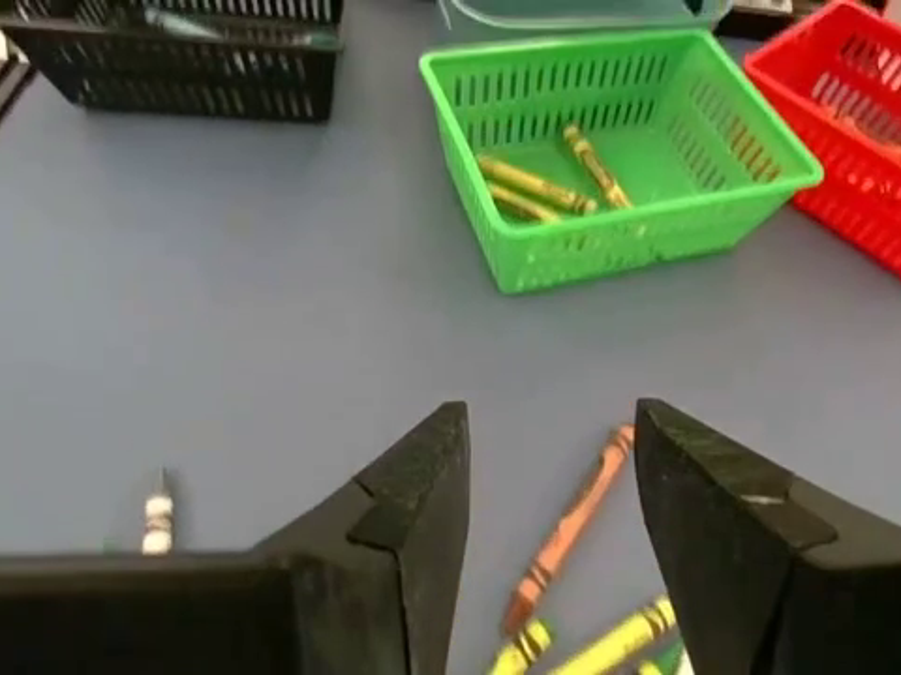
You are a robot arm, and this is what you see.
the orange crayon at pixel x=573, y=525 z distance from camera: 22.0 cm
TCP correction for the orange crayon at pixel x=573, y=525: Right by 1.8 cm, then down by 8.6 cm
